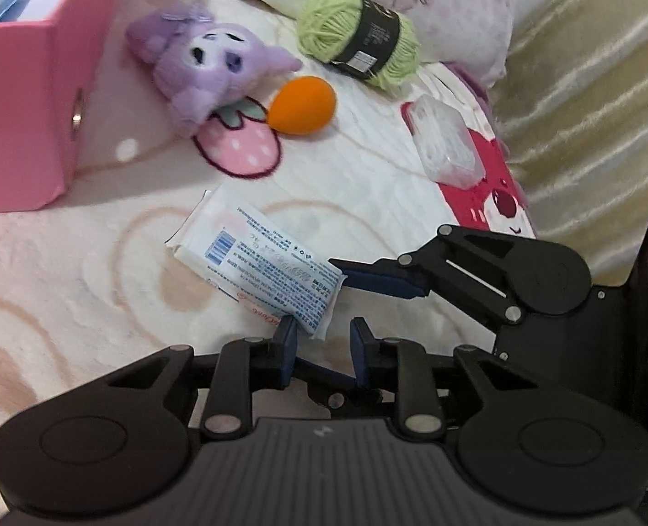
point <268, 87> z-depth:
22cm
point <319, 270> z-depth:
17cm
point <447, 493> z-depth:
4cm
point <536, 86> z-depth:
60cm
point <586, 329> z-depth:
11cm
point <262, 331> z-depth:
17cm
